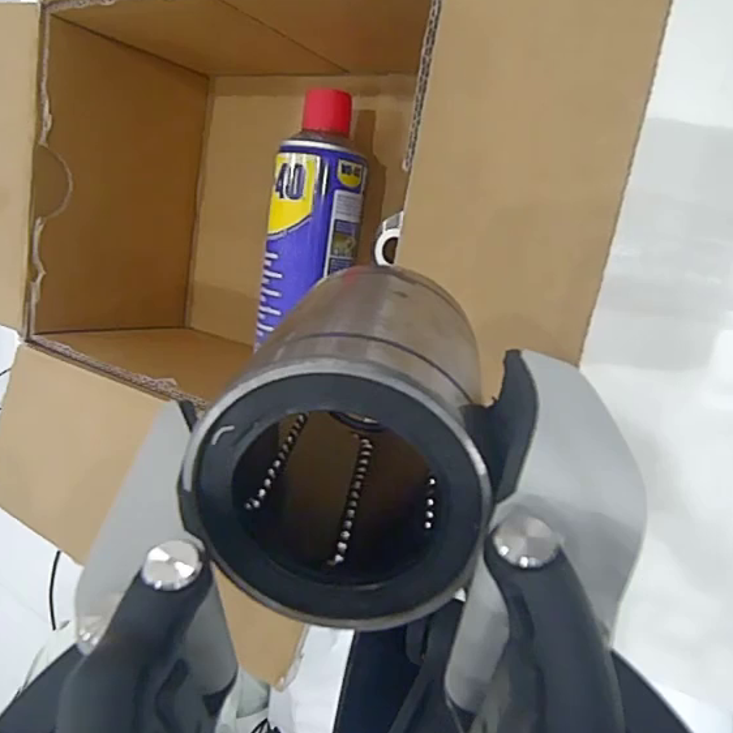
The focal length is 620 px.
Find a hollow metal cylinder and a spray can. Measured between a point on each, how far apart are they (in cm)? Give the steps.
Hollow metal cylinder: at (333, 479), depth ≈ 12.7 cm
Spray can: at (314, 211), depth ≈ 39.6 cm
Difference across the image ≈ 14.2 cm
Depth difference = 39.6 - 12.7 = 26.9 cm
Total distance = √(difference across the image² + depth difference²) = √(14.2² + 26.9²) = 30.4 cm
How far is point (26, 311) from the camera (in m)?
0.460
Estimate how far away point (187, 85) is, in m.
0.512
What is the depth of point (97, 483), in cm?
40.4
